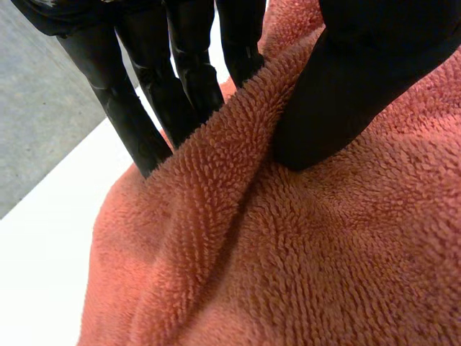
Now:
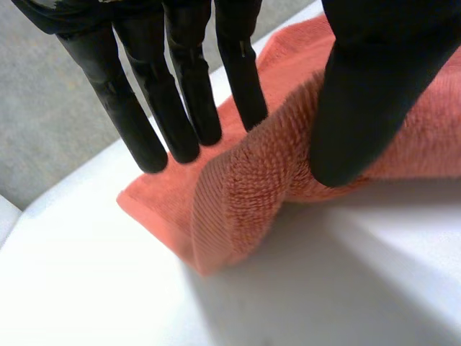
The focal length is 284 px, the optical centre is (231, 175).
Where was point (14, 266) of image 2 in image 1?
out of view
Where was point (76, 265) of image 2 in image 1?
out of view
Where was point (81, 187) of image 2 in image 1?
out of view
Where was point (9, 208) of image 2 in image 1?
out of view
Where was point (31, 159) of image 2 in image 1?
out of view
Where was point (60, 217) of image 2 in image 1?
out of view
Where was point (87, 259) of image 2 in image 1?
out of view
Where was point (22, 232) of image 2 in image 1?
out of view
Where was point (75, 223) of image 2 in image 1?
out of view
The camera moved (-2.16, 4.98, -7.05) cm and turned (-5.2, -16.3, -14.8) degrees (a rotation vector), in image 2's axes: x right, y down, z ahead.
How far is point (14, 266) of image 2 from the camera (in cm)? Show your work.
Match in image 1: out of view, so can't triangulate
Depth: about 37.0 cm
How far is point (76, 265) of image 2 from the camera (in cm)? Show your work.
Match in image 1: out of view, so can't triangulate
Depth: about 27.9 cm
